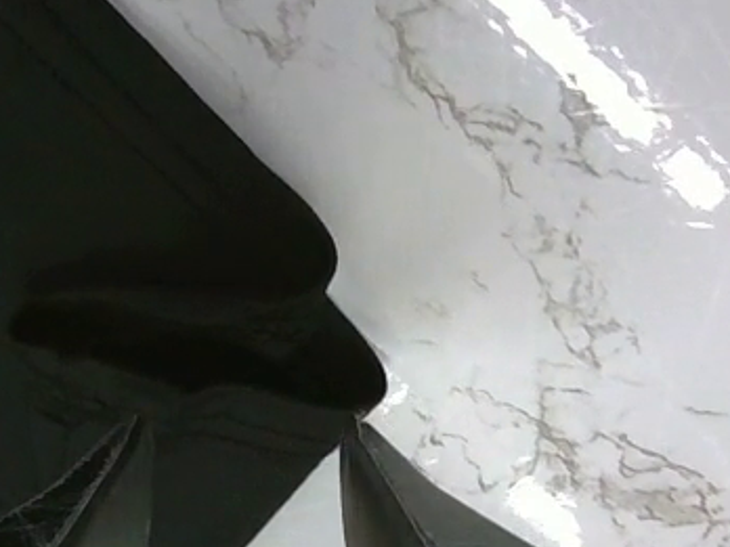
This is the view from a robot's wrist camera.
* **the spot at x=716, y=407 depth from viewpoint:** 18 centimetres
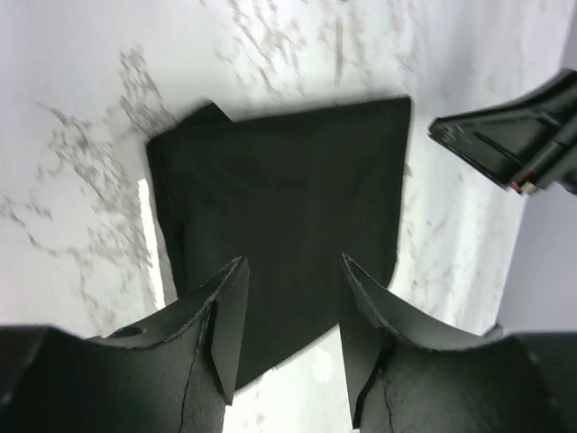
* **the spot at x=186, y=60 depth from viewpoint:** 20 centimetres
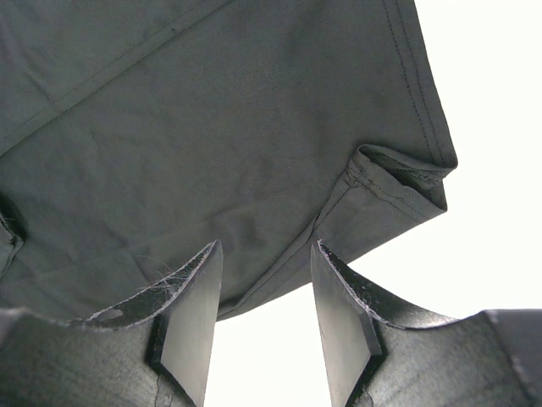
* **the spot at x=140, y=91 depth from viewpoint:** 24 centimetres
